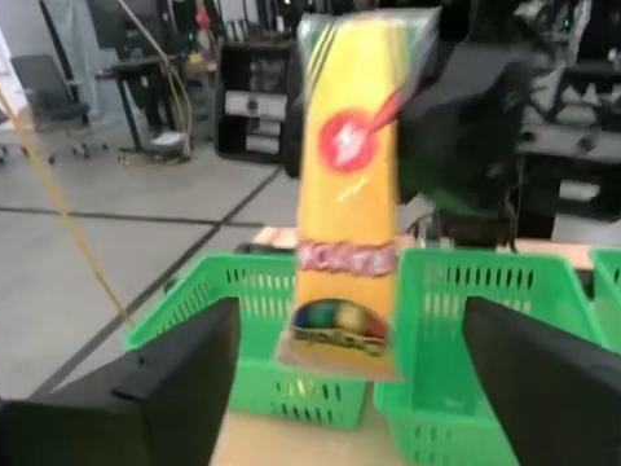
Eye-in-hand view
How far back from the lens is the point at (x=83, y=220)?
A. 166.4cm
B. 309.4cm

B.

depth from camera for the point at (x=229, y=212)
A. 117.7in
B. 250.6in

A.

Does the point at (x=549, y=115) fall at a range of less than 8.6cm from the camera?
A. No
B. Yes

A.

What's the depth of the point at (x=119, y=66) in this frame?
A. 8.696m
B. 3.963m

B.

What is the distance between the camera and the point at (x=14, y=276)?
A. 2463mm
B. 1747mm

A.

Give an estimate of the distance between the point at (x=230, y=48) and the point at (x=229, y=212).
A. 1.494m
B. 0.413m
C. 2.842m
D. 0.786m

C.

